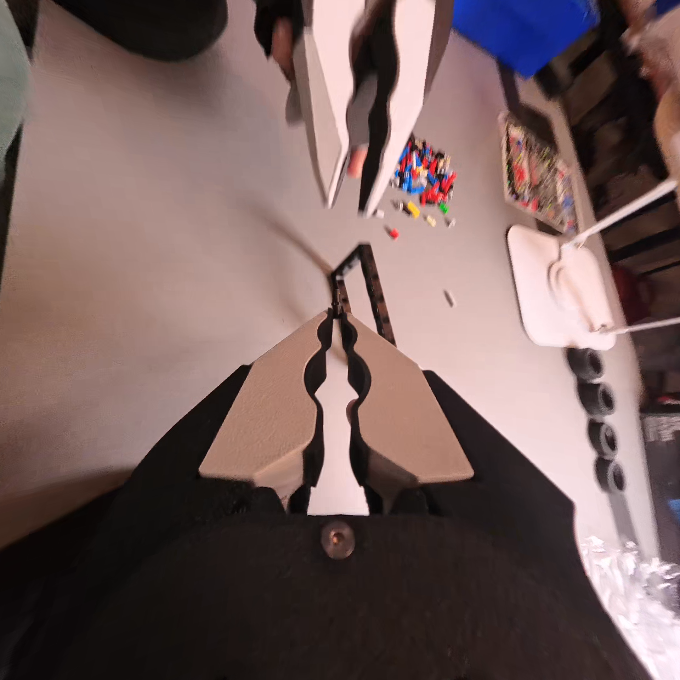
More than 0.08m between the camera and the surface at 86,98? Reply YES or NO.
YES
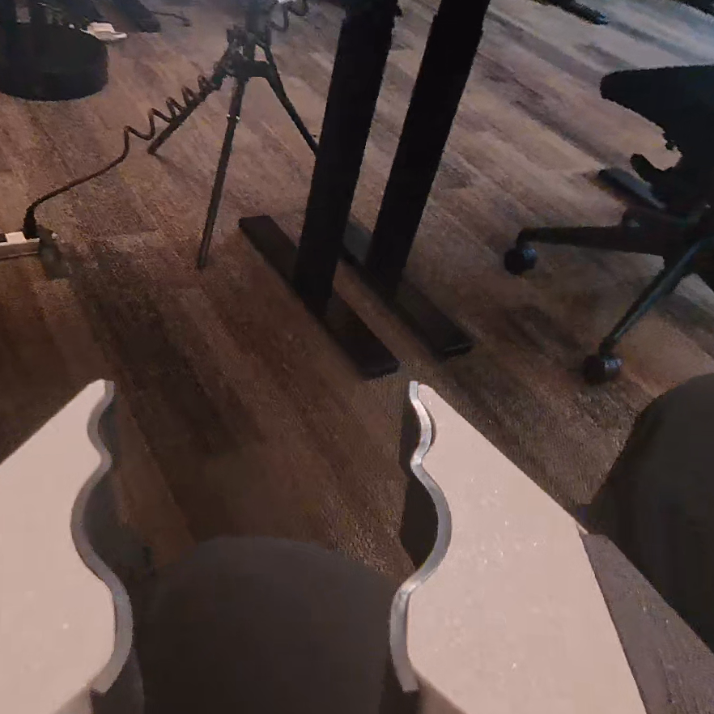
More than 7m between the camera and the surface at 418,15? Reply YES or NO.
NO
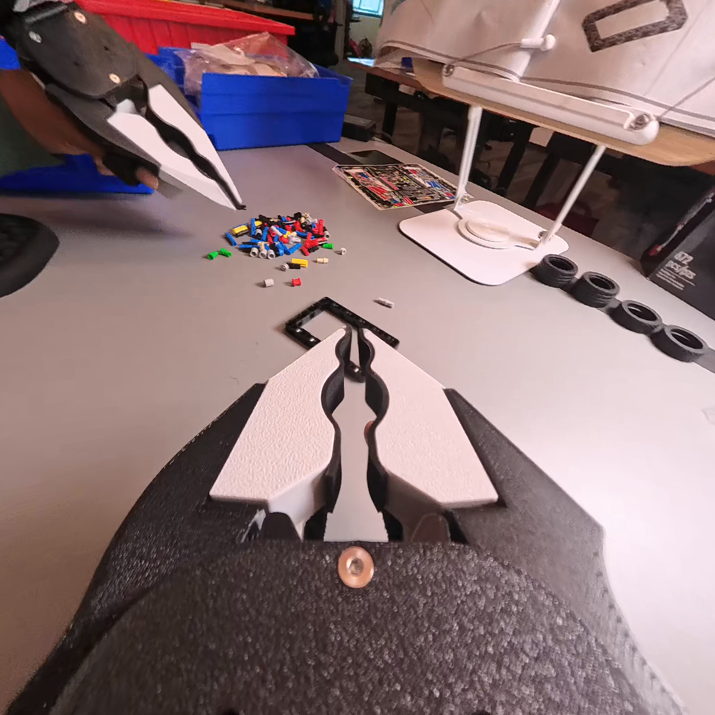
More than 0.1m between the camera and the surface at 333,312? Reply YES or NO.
YES
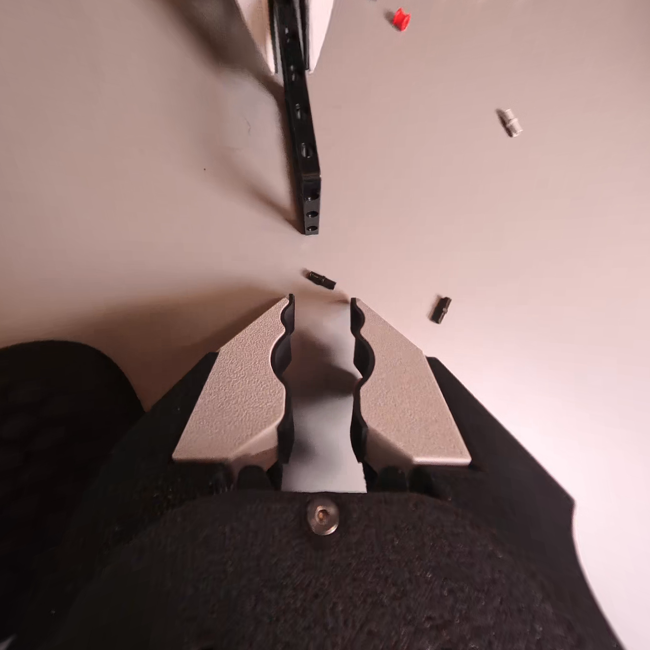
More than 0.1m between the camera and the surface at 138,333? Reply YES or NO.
YES
